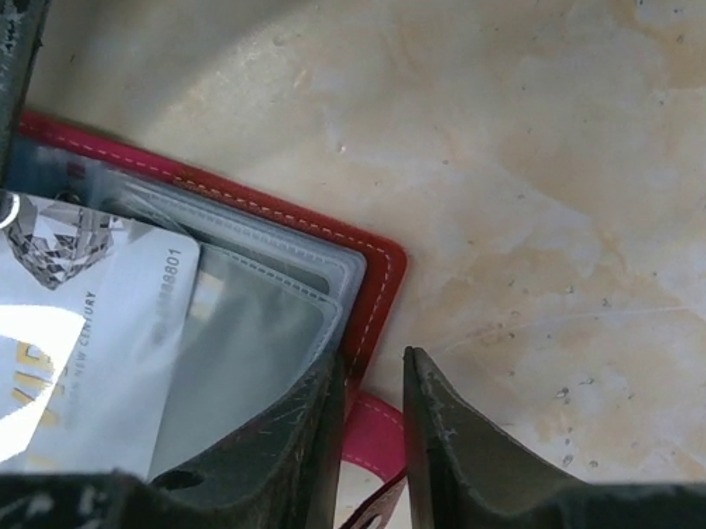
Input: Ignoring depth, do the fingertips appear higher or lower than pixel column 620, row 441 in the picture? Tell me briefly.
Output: The fingertips are higher in the picture.
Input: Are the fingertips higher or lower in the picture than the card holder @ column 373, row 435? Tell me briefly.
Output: The fingertips are higher in the picture.
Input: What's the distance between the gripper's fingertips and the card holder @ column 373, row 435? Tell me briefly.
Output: Close to 2.5 cm.
